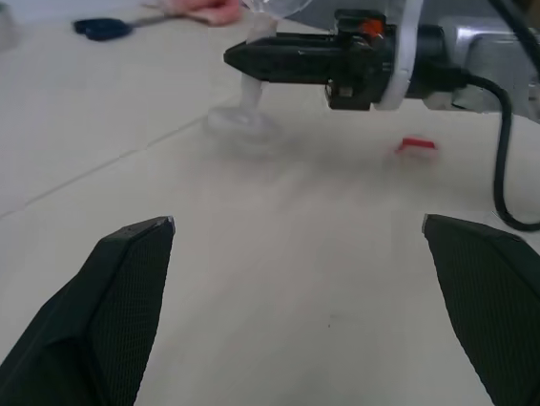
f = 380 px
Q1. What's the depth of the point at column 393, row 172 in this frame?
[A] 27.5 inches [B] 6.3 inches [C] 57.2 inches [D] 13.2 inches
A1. D

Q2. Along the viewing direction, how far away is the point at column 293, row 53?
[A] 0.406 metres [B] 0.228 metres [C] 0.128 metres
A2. B

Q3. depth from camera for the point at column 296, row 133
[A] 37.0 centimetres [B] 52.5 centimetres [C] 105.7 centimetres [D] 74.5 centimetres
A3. A

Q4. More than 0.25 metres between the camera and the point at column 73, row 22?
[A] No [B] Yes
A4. B

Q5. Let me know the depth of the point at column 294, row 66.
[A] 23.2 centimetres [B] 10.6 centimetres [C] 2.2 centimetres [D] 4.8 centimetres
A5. A

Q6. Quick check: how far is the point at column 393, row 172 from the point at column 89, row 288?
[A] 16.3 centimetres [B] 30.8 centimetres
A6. B

